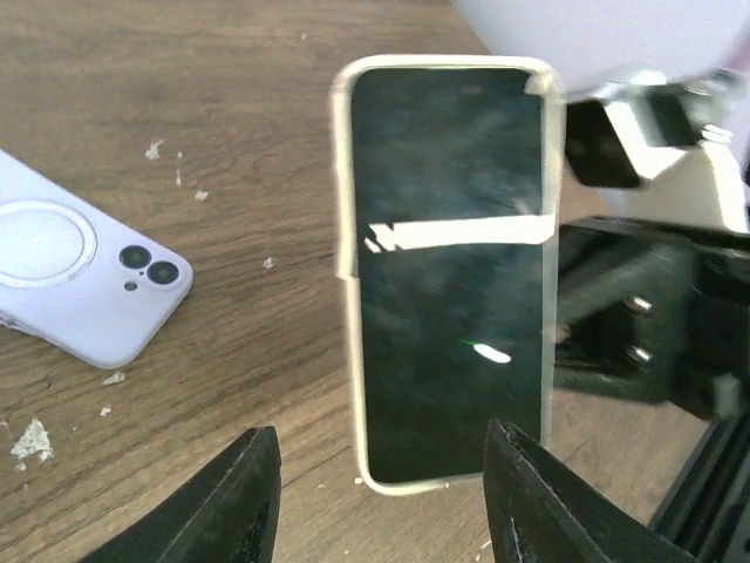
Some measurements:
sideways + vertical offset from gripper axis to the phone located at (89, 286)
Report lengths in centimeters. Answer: left by 15.6 cm; down by 3.1 cm
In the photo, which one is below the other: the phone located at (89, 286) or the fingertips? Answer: the fingertips
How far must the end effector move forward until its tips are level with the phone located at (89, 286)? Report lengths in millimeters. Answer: 148 mm
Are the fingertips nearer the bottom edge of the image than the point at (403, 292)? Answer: yes
